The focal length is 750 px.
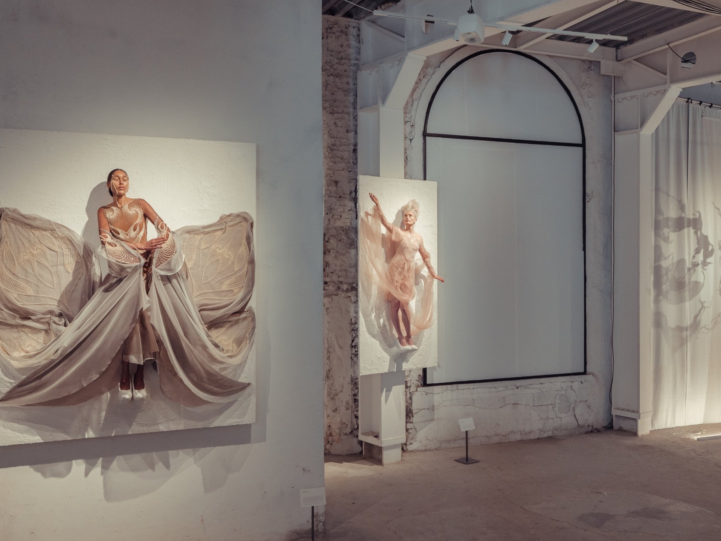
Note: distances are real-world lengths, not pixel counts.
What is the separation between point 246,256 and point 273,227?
27 centimetres

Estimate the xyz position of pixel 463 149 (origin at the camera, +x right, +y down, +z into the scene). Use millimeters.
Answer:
(978, -1144, 7092)

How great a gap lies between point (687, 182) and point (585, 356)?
2157 millimetres

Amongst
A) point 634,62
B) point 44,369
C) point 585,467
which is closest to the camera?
point 44,369

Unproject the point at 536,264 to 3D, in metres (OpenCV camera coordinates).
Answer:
(1.75, -0.06, 7.40)

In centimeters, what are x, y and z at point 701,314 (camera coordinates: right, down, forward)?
(364, 47, 784)

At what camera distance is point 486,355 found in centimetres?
716

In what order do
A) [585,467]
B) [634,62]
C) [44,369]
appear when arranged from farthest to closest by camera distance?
[634,62], [585,467], [44,369]

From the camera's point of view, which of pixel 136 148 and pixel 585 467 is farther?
pixel 585 467

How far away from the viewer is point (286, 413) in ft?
15.3

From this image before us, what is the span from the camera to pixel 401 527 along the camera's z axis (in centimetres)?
494

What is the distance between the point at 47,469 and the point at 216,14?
2753 mm

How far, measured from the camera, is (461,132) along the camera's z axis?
7.08 meters

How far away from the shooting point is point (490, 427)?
23.5 ft

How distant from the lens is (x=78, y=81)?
4263 millimetres

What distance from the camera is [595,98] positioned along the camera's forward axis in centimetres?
767

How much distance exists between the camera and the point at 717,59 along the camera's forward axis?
269 inches

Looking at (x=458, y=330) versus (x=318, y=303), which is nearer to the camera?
(x=318, y=303)

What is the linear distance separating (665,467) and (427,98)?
12.7ft

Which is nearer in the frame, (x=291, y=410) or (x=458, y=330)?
(x=291, y=410)

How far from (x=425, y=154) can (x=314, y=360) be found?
114 inches

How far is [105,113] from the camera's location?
14.1 ft

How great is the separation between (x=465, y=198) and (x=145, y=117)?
3.51 m
